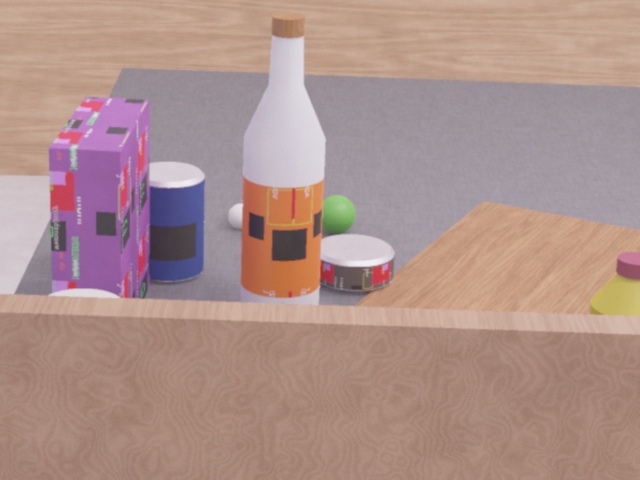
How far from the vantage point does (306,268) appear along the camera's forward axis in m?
1.45

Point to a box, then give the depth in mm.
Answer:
(101, 199), 1357 mm

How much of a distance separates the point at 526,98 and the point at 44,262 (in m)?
0.94

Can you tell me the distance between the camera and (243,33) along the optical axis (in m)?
4.36

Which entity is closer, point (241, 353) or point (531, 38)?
point (241, 353)

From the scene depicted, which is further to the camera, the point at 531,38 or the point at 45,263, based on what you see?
the point at 531,38

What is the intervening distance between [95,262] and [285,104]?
8.79 inches

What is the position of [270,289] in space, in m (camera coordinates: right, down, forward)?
(-0.047, 0.047, 1.445)

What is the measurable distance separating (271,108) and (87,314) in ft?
2.49

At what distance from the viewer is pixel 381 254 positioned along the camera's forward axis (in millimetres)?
1572

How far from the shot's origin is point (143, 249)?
151.1 centimetres

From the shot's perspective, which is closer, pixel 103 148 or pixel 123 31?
pixel 103 148

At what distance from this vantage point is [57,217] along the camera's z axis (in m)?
1.36

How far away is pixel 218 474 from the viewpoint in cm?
68.4

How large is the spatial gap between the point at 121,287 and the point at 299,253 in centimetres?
17.0

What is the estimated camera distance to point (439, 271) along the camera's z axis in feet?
5.34

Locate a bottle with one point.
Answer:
(283, 181)

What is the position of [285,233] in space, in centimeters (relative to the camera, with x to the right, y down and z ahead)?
(-3.2, -0.6, 142.4)

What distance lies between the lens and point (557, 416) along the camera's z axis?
674 mm
